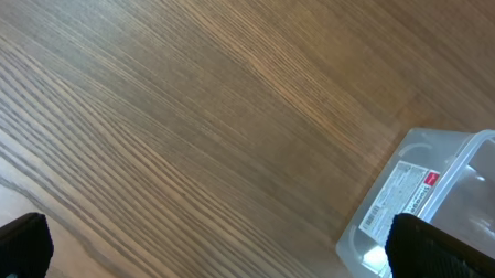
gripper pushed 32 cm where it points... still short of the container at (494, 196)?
No
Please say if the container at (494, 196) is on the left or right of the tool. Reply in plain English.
In this image, the container at (494, 196) sits on the gripper's right.
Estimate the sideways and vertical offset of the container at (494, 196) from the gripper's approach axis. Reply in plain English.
The alignment correction needed for the container at (494, 196) in the end effector's frame is 31.1 cm right and 20.1 cm down.
